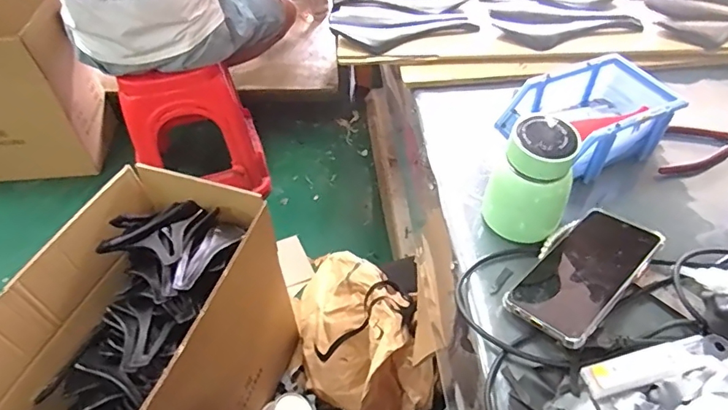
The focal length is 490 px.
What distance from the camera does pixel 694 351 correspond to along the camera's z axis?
419mm

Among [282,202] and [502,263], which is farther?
[282,202]

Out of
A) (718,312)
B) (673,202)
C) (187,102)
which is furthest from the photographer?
(187,102)

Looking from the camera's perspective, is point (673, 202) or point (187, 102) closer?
point (673, 202)

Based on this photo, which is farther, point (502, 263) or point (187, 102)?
point (187, 102)

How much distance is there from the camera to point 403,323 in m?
0.97

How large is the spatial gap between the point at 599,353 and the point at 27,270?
2.948ft

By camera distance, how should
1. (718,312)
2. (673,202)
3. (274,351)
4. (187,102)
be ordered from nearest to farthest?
(718,312), (673,202), (274,351), (187,102)

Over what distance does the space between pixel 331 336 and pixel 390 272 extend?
0.791 feet

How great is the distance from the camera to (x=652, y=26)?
30.33 inches

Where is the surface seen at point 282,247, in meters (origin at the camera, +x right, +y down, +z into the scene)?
(-0.257, 0.135, 1.555)

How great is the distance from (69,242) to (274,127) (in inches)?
49.68

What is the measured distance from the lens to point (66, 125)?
1.77 m

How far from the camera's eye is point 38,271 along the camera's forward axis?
876 mm

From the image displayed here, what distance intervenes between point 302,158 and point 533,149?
152.5cm

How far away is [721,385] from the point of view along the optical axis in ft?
1.27

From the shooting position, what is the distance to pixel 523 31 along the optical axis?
0.78 m

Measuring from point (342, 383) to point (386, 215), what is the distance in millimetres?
514

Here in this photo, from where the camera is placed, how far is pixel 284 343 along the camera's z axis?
1261 mm

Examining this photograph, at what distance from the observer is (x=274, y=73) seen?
2.06 m

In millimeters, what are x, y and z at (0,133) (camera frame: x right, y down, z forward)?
(-1259, -247, 1701)

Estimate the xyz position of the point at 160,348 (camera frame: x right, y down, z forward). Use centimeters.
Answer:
(-33.2, 23.3, 80.2)

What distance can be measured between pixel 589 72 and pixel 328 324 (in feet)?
2.66
